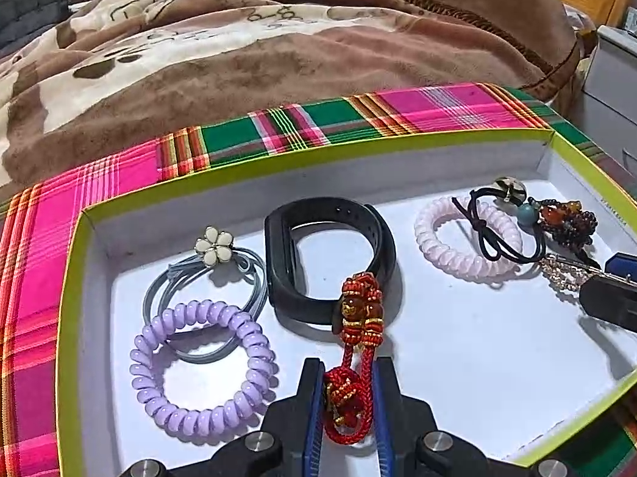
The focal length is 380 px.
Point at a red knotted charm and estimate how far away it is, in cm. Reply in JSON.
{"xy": [346, 385], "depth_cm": 11.7}
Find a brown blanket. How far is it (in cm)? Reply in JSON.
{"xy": [190, 42], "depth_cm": 50.9}
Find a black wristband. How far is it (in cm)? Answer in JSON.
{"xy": [362, 218], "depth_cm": 17.1}
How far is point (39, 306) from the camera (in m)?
0.140
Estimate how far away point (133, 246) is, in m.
0.157
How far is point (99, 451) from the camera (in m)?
0.096
